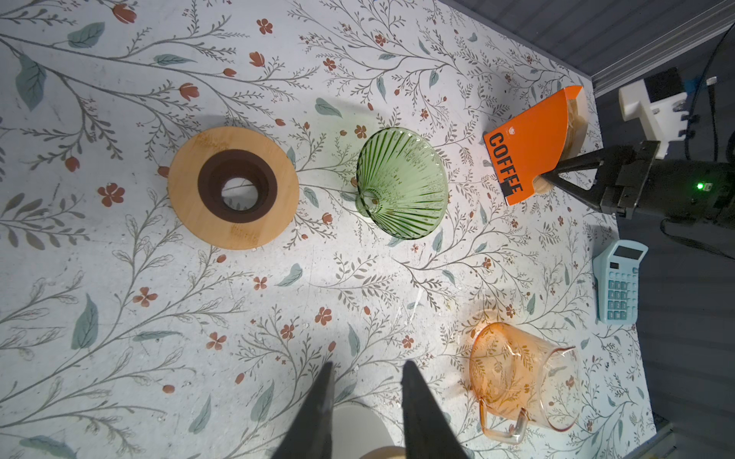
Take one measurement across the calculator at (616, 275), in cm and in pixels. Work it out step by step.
Physical size ≈ 14.5 cm
Edges: (609, 323), (622, 239)
Apparent size = √((622 - 609)² + (323 - 239)²) = 85 px
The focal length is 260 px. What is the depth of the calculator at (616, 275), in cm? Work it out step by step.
Depth = focal length × physical size / apparent size = 260 × 14.5 / 85 = 44.4 cm
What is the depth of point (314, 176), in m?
0.277
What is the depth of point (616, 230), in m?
0.552
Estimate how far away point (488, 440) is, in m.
0.327
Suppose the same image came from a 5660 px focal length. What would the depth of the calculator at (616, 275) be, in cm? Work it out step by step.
Depth = focal length × physical size / apparent size = 5660 × 14.5 / 85 = 965.5 cm
